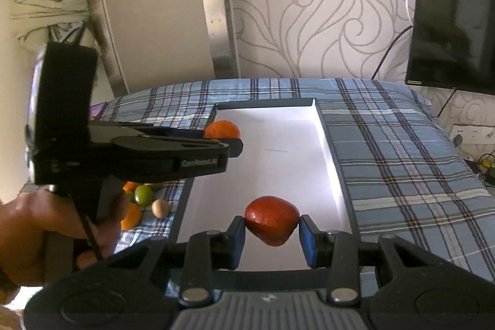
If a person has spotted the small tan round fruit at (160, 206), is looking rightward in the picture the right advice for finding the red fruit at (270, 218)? yes
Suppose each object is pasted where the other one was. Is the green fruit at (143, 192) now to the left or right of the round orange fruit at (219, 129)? right
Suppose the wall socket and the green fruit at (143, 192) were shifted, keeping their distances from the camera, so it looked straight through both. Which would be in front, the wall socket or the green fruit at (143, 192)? the green fruit
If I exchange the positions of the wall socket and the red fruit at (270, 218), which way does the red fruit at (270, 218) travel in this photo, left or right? right
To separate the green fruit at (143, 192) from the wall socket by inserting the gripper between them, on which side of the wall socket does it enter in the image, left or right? left
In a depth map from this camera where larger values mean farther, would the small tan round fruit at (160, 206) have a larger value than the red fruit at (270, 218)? yes
